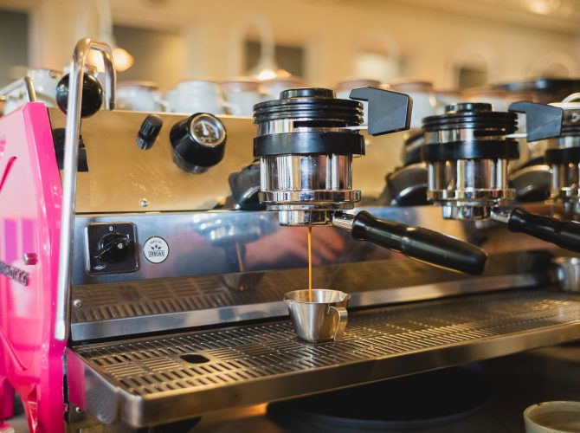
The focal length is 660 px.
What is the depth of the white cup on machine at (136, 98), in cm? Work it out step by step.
Edges: (115, 96), (161, 96)
Actual size ~ 6.9 cm
Size in pixels = 161 - 115 = 46 px
Depth = focal length * actual size / size in pixels = 660 * 6.9 / 46 = 99.0 cm
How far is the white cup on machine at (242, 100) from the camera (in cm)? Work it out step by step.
Edges: (223, 97), (264, 97)
Actual size ~ 6.3 cm
Size in pixels = 264 - 223 = 41 px
Depth = focal length * actual size / size in pixels = 660 * 6.3 / 41 = 101.4 cm
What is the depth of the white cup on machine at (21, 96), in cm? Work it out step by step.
Edges: (0, 96), (55, 88)
Actual size ~ 7.6 cm
Size in pixels = sqrt((55 - 0)**2 + (96 - 88)**2) = 56 px
Depth = focal length * actual size / size in pixels = 660 * 7.6 / 56 = 89.6 cm
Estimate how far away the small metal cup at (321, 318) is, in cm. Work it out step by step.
Edges: (283, 298), (350, 298)
Actual size ~ 7.2 cm
Size in pixels = 350 - 283 = 67 px
Depth = focal length * actual size / size in pixels = 660 * 7.2 / 67 = 70.9 cm
